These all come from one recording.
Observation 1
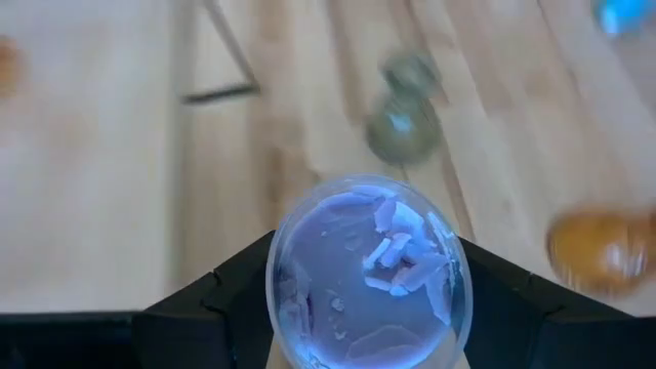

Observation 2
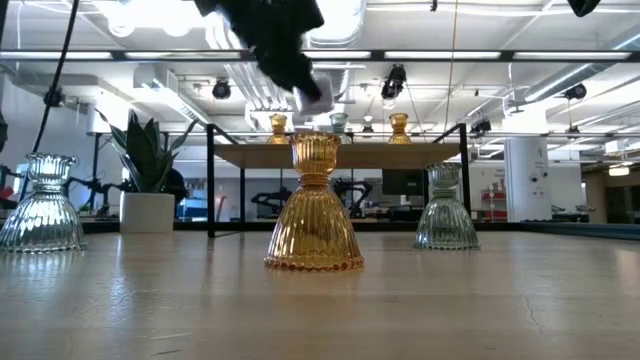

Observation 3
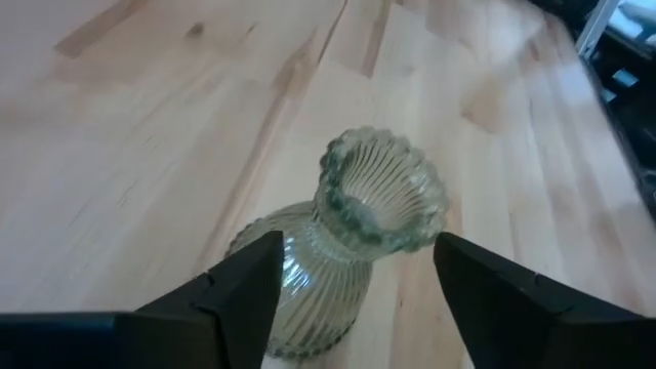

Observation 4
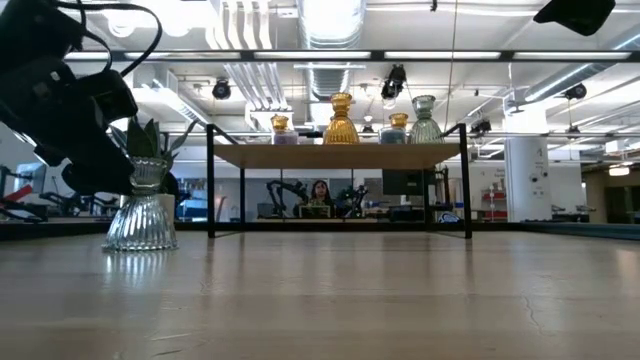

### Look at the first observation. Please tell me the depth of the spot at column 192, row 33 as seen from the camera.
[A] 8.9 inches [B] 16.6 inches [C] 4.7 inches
B

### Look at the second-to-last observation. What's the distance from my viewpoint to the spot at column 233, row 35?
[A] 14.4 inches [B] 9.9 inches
B

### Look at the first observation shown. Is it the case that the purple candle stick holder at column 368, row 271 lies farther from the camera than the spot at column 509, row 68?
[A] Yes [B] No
B

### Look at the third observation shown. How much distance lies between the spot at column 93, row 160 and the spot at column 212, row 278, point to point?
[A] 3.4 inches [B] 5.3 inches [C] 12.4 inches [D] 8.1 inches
B

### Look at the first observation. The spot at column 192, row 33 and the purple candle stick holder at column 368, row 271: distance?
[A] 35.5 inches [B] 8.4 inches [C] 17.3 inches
C

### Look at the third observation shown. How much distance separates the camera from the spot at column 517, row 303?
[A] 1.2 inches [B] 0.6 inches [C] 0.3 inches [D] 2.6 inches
D

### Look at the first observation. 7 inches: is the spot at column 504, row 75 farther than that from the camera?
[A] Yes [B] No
A

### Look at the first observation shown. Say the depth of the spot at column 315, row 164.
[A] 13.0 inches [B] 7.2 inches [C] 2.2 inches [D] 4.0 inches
A

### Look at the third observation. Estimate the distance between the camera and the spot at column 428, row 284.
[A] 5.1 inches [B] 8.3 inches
B

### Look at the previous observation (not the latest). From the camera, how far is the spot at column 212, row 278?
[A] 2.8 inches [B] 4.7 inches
A

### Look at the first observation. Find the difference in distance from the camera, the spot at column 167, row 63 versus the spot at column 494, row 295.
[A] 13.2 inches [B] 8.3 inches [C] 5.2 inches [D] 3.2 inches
A

